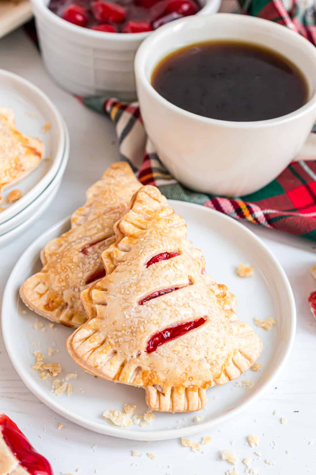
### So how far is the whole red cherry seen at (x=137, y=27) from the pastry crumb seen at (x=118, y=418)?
24.7cm

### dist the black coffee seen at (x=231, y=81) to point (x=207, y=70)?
1.7cm

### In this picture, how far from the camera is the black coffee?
42.0cm

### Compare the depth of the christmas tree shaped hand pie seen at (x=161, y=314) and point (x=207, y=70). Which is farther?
point (x=207, y=70)

